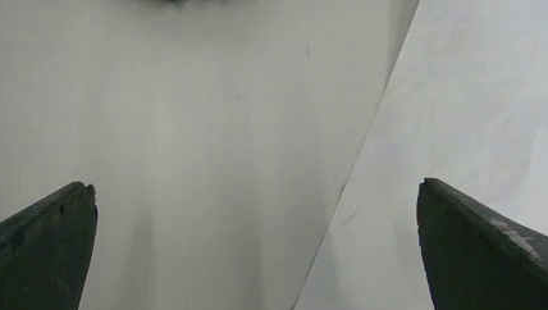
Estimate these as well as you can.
Query: The surface at (524,135) and the surface at (480,273): which is further from the camera?
Result: My answer is the surface at (524,135).
Query: Which has the lower depth value, the surface at (338,96) or the surface at (460,213)?
Result: The surface at (460,213) sits closer.
Query: Has the surface at (190,39) got more than 50 centimetres of space between it and the camera?
Result: no
Query: Camera distance of the surface at (117,114)?
Result: Depth: 21.5 centimetres.
Query: How far away from the viewer does the surface at (168,8) sit?
Result: About 23.7 centimetres.
